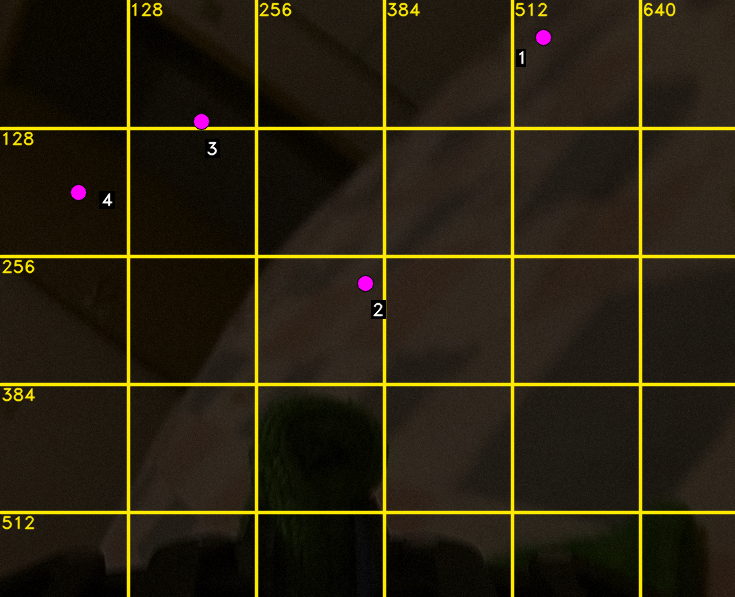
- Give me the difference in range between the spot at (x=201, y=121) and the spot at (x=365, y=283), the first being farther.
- I'd say 2.85 m.
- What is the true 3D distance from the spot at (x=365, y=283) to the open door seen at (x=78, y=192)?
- Straight line: 2.07 m.
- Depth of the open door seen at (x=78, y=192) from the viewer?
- I'd say 2.37 m.
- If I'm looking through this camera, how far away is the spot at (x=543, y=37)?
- 0.84 m or so.
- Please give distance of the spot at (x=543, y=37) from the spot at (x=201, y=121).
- Approximately 3.15 m.
